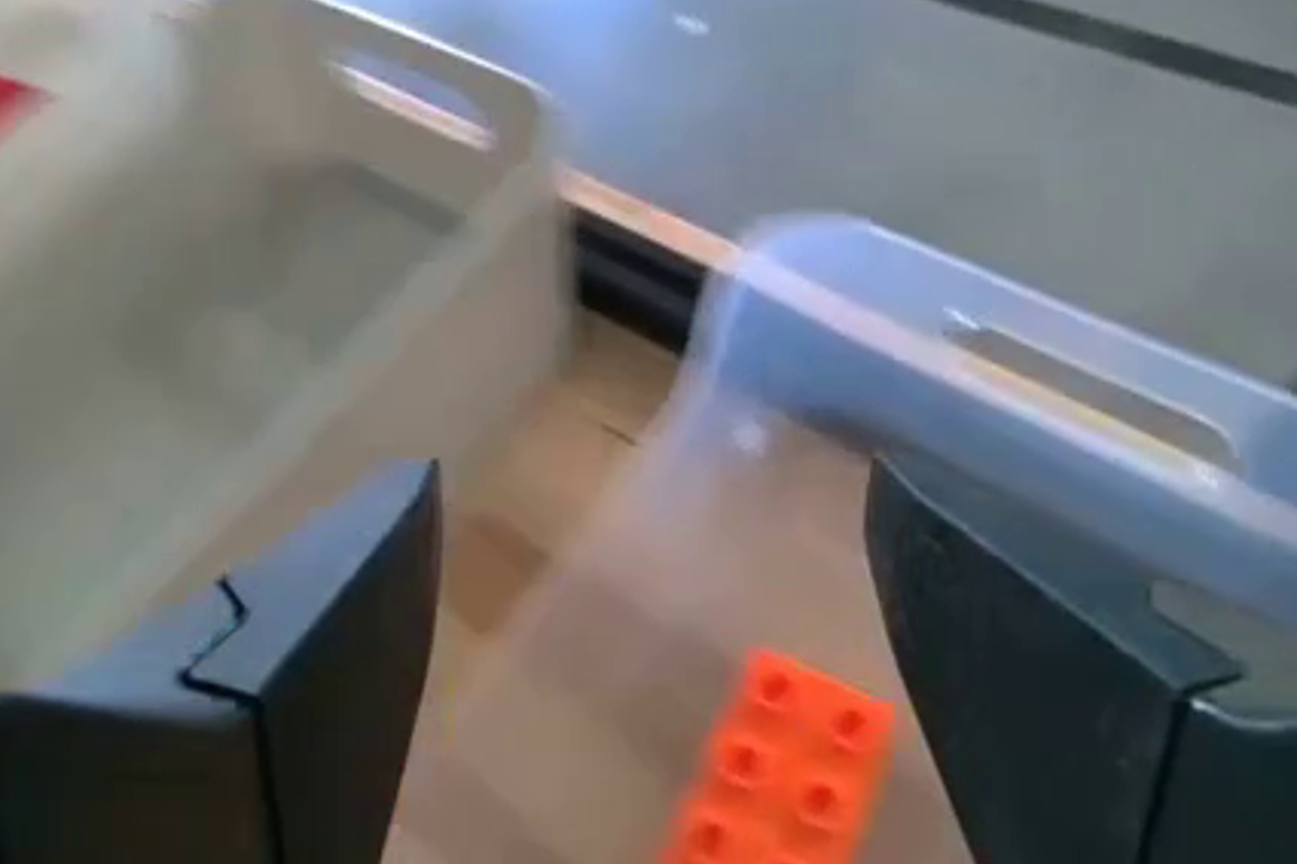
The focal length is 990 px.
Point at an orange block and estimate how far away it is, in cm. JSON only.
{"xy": [794, 749], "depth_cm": 19.4}
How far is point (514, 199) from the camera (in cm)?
22.5
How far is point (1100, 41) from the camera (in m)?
1.565
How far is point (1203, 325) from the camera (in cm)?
122.6
